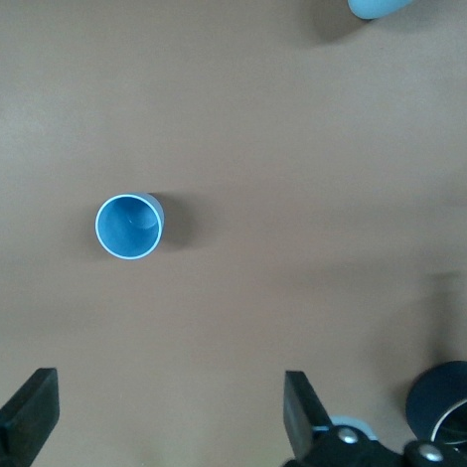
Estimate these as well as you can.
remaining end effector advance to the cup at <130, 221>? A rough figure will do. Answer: Approximately 41 cm
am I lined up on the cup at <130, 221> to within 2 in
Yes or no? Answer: No
